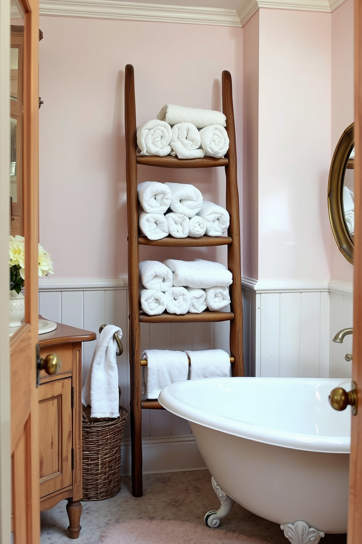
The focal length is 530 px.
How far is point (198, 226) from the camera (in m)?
2.514
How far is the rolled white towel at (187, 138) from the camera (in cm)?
250.0
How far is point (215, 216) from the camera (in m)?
2.555
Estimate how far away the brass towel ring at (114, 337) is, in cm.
240.4
